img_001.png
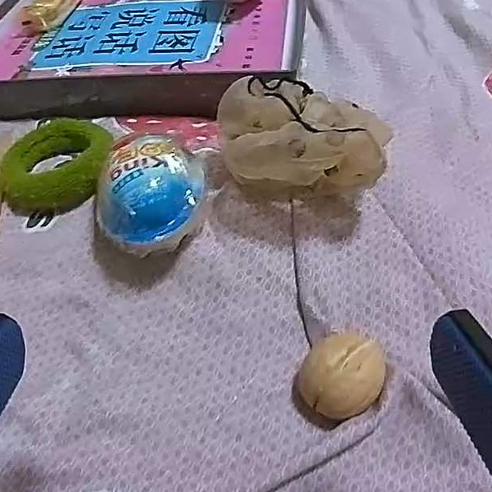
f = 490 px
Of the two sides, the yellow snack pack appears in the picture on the left.
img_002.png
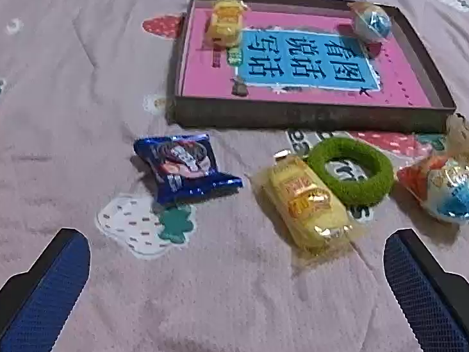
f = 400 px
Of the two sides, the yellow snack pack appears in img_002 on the right.
